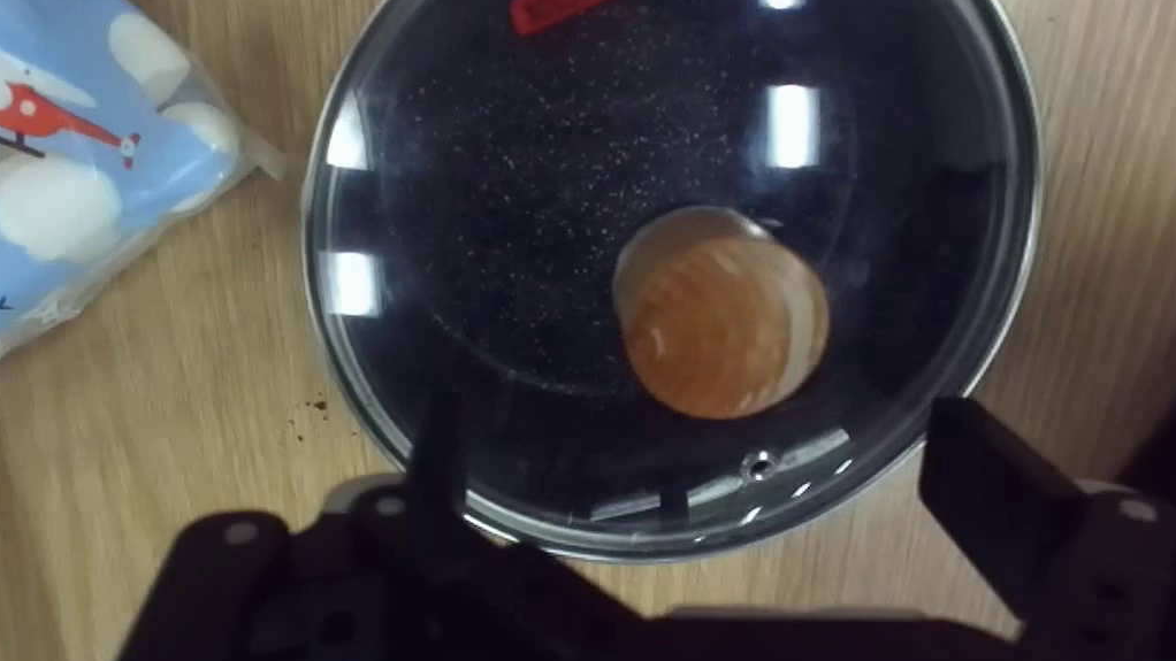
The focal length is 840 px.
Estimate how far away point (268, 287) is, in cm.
27.5
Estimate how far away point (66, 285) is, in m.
0.226
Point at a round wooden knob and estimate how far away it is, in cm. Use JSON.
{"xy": [724, 325], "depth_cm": 14.0}
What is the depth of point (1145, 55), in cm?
27.1
